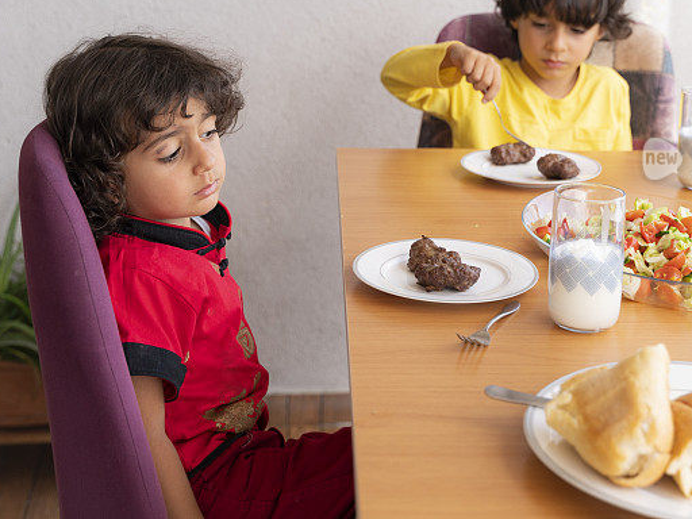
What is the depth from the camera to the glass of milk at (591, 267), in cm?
105.5
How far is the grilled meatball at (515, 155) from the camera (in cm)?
173.8
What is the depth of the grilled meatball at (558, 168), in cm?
165.2
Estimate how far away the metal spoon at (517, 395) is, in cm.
86.7
